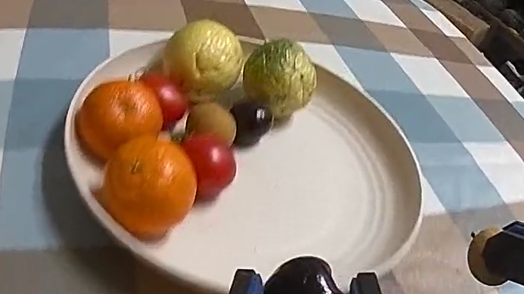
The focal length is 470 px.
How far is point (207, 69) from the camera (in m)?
0.265
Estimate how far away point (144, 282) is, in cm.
19.5
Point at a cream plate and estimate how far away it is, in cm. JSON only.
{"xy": [332, 187], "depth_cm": 27.7}
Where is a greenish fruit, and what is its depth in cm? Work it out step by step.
Position in the image: (277, 74)
Opposite edges: (251, 53), (310, 99)
Apparent size = √((310 − 251)² + (99 − 53)²) = 75 px
Real size ≈ 4.7 cm
Distance from the camera = focal length × real size ÷ apparent size = 470 × 4.7 ÷ 75 = 29.5 cm
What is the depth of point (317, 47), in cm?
41.2
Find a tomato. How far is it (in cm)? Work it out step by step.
Position in the image: (210, 156)
Opposite edges: (202, 133), (219, 192)
Apparent size = √((219 − 202)² + (192 − 133)²) = 61 px
Real size ≈ 3.1 cm
Distance from the camera = focal length × real size ÷ apparent size = 470 × 3.1 ÷ 61 = 23.9 cm
